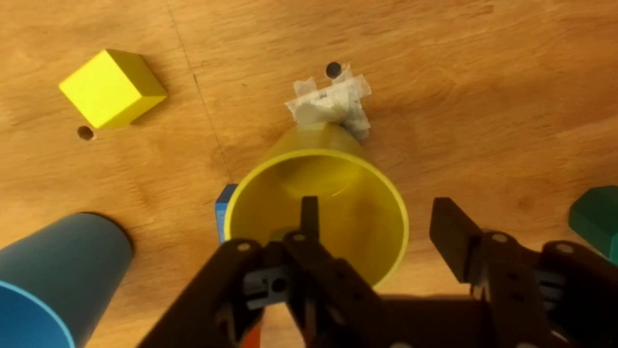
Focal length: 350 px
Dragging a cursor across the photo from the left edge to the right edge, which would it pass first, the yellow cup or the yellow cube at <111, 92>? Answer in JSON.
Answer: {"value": "the yellow cube"}
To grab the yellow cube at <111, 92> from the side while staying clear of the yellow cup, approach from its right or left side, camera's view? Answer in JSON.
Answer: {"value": "left"}
